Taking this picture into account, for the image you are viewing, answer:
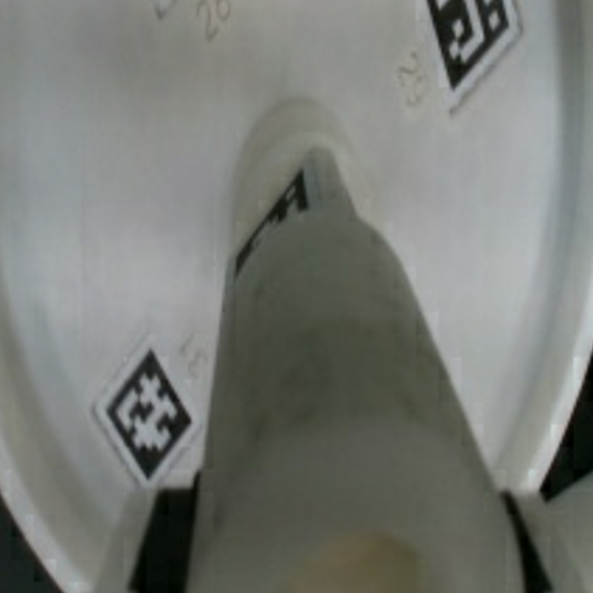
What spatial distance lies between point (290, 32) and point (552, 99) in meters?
0.09

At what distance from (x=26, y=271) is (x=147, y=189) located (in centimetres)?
4.0

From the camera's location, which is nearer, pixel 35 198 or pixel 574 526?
pixel 35 198

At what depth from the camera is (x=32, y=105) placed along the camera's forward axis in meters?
0.13

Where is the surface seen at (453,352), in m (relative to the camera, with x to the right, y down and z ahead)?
(0.057, 0.011, 0.159)

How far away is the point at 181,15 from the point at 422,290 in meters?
0.09

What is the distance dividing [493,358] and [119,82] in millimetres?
135

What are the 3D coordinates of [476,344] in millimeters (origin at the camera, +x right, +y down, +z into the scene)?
(65, 10, 159)

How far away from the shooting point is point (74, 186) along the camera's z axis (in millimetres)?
134

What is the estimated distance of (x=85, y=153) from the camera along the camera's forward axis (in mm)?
133

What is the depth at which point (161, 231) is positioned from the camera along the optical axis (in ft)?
0.46

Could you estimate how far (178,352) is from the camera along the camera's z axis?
5.87 inches

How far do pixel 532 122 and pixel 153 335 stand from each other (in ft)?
0.42

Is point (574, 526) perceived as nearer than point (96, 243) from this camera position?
No

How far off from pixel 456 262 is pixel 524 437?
1.84 inches

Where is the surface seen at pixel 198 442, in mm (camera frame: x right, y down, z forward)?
(-34, 29, 157)

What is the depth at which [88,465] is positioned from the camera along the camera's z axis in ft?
0.51

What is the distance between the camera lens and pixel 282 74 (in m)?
0.13

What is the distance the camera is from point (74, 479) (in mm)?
154

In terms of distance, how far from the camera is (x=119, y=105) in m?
0.13
